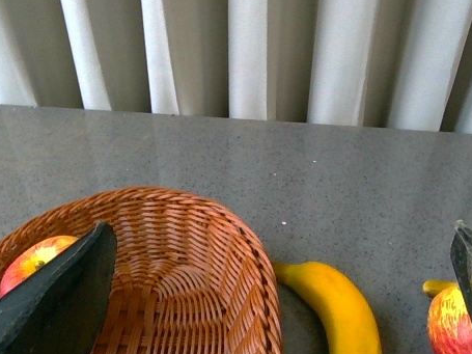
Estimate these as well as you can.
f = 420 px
- whats the distance gripper tips -> the apple @ (33, 260)
Answer in millimetres. Answer in a sentence.
- The separation between the fingertips and the apple @ (33, 260) measures 270 mm.
- what's the side-to-side gap from the fingers to the banana @ (345, 325)
Answer in millimetres. Answer in a sentence.
- The side-to-side move that centers the gripper on the banana @ (345, 325) is 72 mm to the right.
- How far does the arm still need to advance before the fingertips are even with the banana @ (345, 325), in millimetres? Answer in a sentence.
- The forward offset of the banana @ (345, 325) from the gripper's fingertips along the approach axis is 132 mm.
